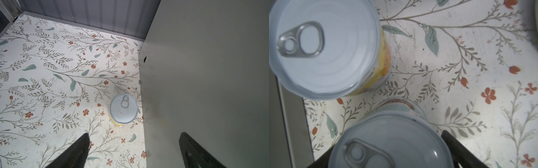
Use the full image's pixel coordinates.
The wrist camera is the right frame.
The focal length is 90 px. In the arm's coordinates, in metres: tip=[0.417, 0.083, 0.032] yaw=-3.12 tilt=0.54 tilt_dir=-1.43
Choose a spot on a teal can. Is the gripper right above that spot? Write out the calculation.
Teal can: at (389, 142)
Where the gripper would land: (397, 135)
Offset right in the image ≈ -0.002 m
Offset up in the image ≈ 0.014 m (measured parallel to the ground, though from here the point appears below the landing spot)
Image right, in the arm's axes = (cos(yaw), sin(yaw)) = (cos(-3.12), sin(-3.12)) = (-1.000, -0.022)
Image up, in the arm's axes = (-sin(yaw), cos(yaw)) = (0.022, -1.000)
Move = offset right × image right + offset up × image up = -0.002 × (-1.000, -0.022) + 0.014 × (0.022, -1.000) = (0.002, -0.014) m
New position = tip + move = (0.417, 0.083) + (0.002, -0.014) = (0.419, 0.069) m
Length of the move = √(0.002² + (-0.014)²) = 0.014 m
Lined up (within 0.02 m)? 0.014 < 0.02, so yes
